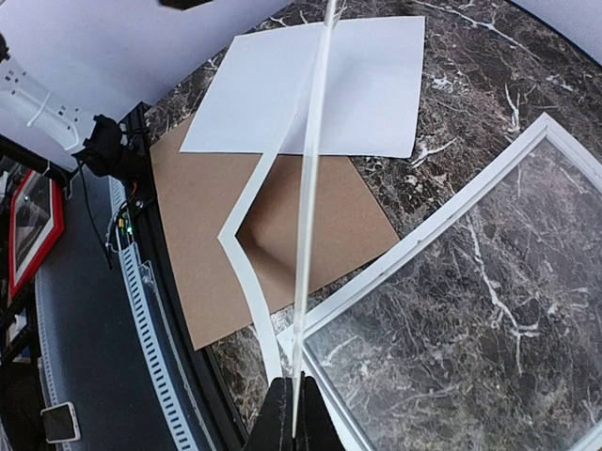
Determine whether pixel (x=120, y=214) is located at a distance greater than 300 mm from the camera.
Yes
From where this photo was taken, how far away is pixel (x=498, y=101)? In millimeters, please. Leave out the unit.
345
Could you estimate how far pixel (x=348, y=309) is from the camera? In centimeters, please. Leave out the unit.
34.7
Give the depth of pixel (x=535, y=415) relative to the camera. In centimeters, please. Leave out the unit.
22.7
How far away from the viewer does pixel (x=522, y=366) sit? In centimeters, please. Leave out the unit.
25.2
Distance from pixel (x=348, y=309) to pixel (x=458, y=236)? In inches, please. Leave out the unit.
5.8
